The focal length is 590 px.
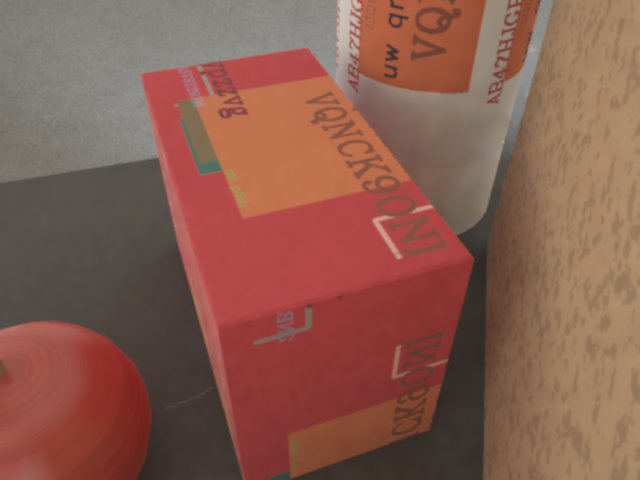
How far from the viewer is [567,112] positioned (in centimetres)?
14.6

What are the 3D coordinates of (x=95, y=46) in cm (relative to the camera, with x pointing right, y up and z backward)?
(-94.8, 81.7, -248.4)

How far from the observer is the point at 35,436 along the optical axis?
13.8 cm

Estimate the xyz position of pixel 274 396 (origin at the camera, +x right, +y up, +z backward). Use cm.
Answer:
(-1.2, -4.0, -14.9)

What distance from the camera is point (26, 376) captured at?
145 mm

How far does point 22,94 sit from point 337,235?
7.831 ft

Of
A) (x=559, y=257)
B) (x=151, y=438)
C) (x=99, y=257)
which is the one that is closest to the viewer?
(x=559, y=257)

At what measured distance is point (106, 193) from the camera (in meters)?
0.286

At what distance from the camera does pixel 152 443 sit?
0.192m

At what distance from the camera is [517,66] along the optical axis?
0.220 meters

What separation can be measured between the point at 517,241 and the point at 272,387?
0.093m

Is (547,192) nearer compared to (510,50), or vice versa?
(547,192)

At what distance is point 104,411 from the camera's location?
5.88 inches

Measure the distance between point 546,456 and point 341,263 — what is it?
5.9cm

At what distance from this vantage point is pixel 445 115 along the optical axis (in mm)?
219

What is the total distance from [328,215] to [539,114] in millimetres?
81

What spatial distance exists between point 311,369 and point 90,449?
2.27 inches

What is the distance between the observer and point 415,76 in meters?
0.210

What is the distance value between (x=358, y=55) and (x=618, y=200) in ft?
0.458

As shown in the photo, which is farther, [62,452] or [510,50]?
[510,50]

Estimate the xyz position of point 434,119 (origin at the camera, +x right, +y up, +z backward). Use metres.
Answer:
(0.043, 0.045, -0.220)

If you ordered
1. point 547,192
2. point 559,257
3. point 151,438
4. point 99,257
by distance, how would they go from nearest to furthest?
1. point 559,257
2. point 547,192
3. point 151,438
4. point 99,257
